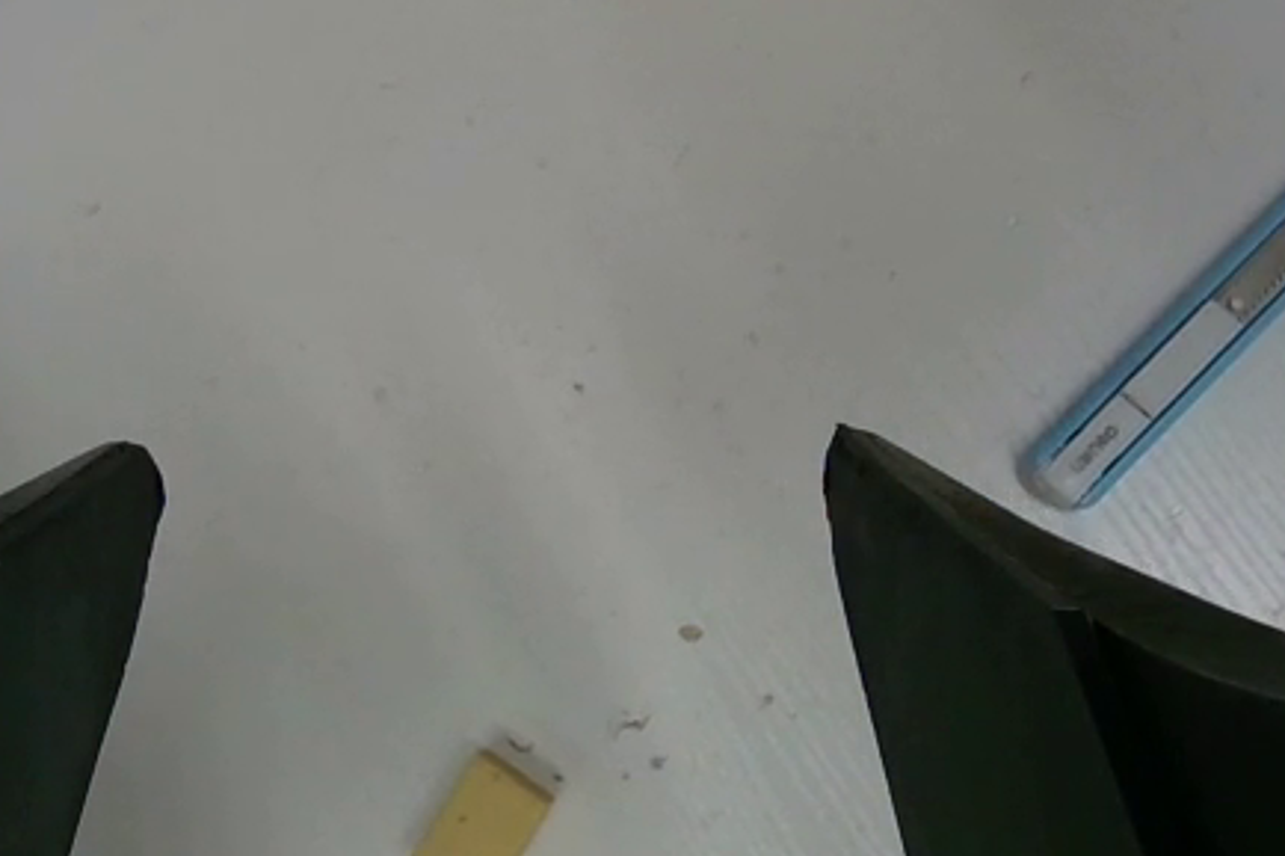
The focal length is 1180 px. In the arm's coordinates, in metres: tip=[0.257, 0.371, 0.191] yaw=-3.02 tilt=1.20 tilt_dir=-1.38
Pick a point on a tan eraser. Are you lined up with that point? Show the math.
Tan eraser: pixel (484, 830)
Where the gripper would land if lowered straight down: (630, 580)
Offset right in the picture ≈ -0.037 m
Offset up in the picture ≈ -0.059 m
Picture right, in the arm's axes = (cos(yaw), sin(yaw)) = (cos(-3.02), sin(-3.02)) = (-0.993, -0.121)
Picture up, in the arm's axes = (-sin(yaw), cos(yaw)) = (0.121, -0.993)
Move = offset right · picture right + offset up · picture up = -0.037 · (-0.993, -0.121) + (-0.059) · (0.121, -0.993) = (0.030, 0.063) m
Goal = tip + move = (0.257, 0.371) + (0.030, 0.063) = (0.287, 0.434) m
Length of the move = √(0.030² + 0.063²) = 0.070 m
Lined up (within 0.02 m)? 0.070 ≥ 0.02, so no
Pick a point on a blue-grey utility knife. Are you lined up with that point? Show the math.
Blue-grey utility knife: pixel (1242, 294)
Where the gripper would land if lowered straight down: (630, 580)
Offset right in the picture ≈ 0.154 m
Offset up in the picture ≈ 0.063 m
Picture right, in the arm's axes = (cos(yaw), sin(yaw)) = (cos(-3.02), sin(-3.02)) = (-0.993, -0.121)
Picture up, in the arm's axes = (-sin(yaw), cos(yaw)) = (0.121, -0.993)
Move = offset right · picture right + offset up · picture up = 0.154 · (-0.993, -0.121) + 0.063 · (0.121, -0.993) = (-0.145, -0.081) m
Goal = tip + move = (0.257, 0.371) + (-0.145, -0.081) = (0.112, 0.290) m
Length of the move = √((-0.145)² + (-0.081)²) = 0.166 m
Lined up (within 0.02 m)? 0.166 ≥ 0.02, so no
